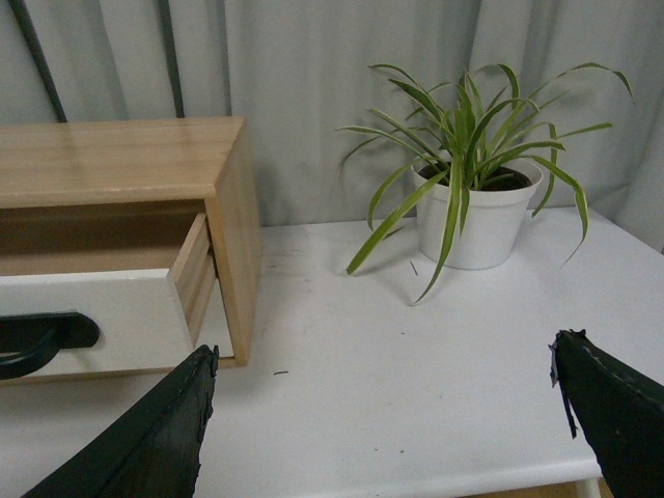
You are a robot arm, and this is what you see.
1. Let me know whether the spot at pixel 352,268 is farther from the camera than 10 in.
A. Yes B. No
A. Yes
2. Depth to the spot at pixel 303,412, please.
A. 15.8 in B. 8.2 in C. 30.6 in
A. 15.8 in
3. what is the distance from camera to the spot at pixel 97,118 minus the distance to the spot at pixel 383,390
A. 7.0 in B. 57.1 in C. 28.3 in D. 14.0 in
A. 7.0 in
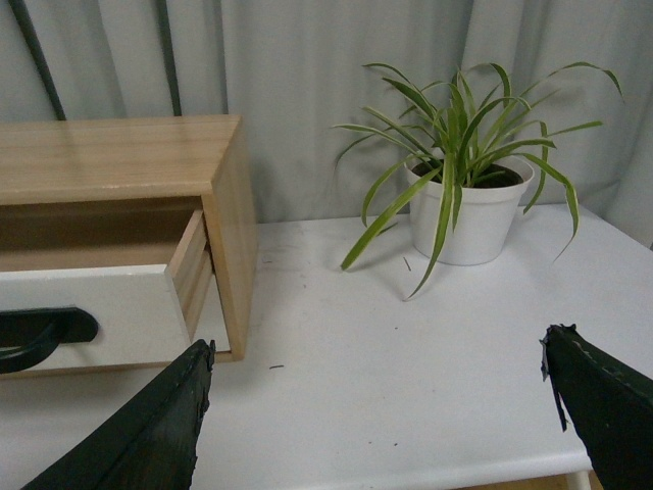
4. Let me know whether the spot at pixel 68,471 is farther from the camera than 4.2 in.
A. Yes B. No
B. No
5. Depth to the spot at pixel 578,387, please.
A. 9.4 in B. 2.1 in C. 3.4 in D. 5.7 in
C. 3.4 in
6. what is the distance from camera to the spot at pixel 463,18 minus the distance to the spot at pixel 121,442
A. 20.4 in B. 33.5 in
A. 20.4 in
